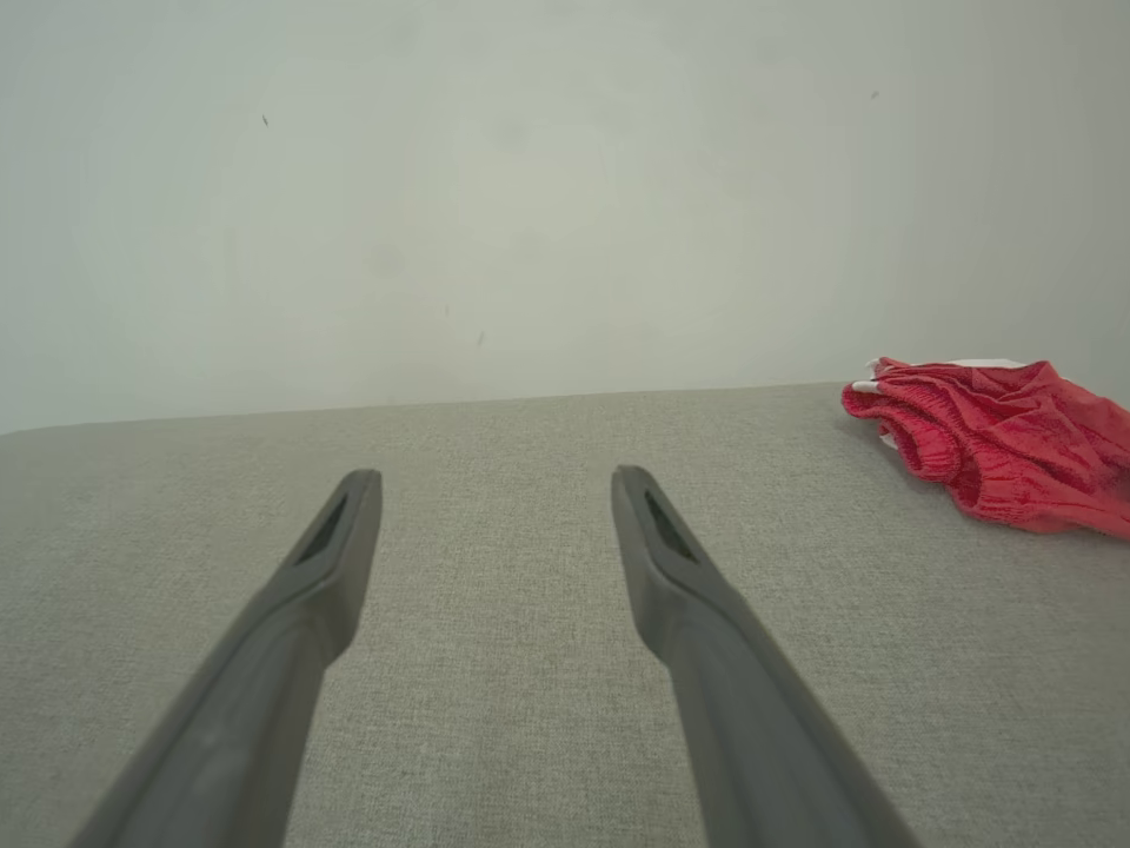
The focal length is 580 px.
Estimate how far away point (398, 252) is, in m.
0.605
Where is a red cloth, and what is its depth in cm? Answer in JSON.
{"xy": [1048, 463], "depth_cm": 26.3}
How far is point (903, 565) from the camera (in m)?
0.257
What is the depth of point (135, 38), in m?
0.545
